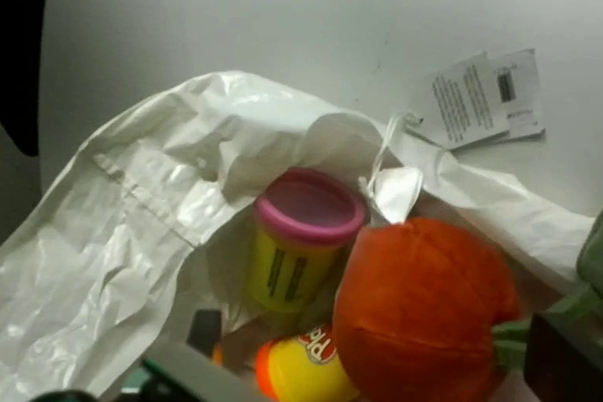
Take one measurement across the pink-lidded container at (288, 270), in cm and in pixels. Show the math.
True size ≈ 4.3 cm
Edge pixels: (254, 219), (332, 269)
Size in pixels = sqrt((332 - 254)^2 + (269 - 219)^2) = 93 px
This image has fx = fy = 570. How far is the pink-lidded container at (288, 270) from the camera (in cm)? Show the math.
Depth = focal length * true size / size in pixels = 570 * 4.3 / 93 = 26.4 cm
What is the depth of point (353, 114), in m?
0.234
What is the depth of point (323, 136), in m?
0.238
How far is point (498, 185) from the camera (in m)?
0.240
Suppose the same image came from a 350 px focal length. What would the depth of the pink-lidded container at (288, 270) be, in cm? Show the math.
Depth = focal length * true size / size in pixels = 350 * 4.3 / 93 = 16.2 cm
